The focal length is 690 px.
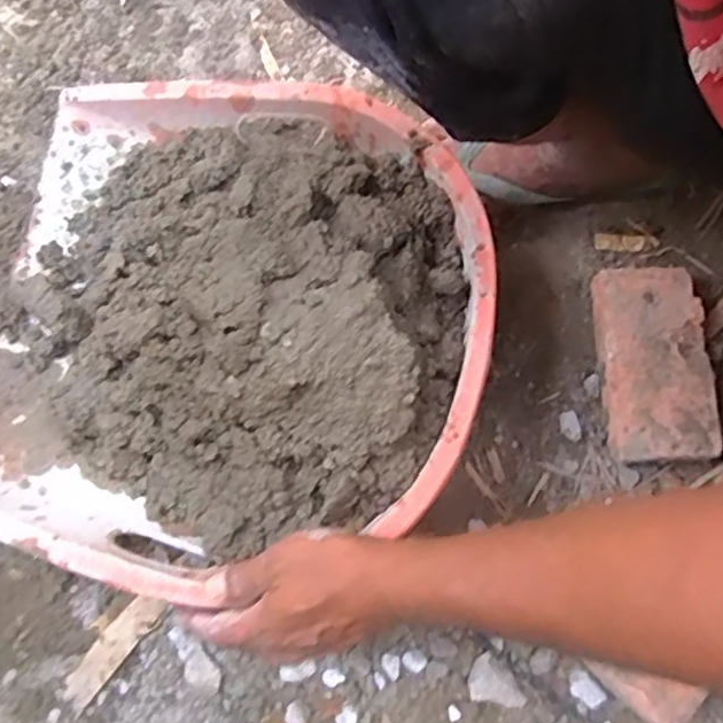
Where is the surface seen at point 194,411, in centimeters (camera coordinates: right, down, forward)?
(-12.2, 3.6, 50.3)

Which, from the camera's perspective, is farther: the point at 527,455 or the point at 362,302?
the point at 527,455

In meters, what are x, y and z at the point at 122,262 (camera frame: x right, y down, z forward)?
(-0.187, -0.078, 0.534)

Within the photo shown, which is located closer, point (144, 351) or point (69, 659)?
point (144, 351)

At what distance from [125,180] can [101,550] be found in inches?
12.79

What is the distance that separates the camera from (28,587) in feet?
1.895

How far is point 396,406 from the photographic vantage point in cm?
46.2

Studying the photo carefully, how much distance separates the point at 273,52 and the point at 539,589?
56.6 centimetres

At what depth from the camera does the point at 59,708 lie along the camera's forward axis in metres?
0.566

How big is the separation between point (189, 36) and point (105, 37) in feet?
0.280

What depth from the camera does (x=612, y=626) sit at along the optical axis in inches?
12.22

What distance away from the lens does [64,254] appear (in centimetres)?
62.0

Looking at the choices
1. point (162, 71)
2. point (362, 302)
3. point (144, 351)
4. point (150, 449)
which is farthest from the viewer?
point (162, 71)

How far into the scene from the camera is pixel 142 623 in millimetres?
576

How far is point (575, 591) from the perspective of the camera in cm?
32.2

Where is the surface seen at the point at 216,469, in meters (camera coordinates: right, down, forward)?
(-0.109, 0.081, 0.522)

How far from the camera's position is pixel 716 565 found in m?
0.285

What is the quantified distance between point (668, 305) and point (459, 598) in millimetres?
346

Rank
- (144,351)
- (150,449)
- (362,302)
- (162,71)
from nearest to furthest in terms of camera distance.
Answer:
(362,302)
(144,351)
(150,449)
(162,71)

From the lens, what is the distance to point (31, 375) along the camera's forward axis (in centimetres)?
59.9

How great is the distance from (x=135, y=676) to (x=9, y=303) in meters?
0.336

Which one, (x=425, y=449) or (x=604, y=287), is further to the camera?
(x=604, y=287)

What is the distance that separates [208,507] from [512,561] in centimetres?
25.2
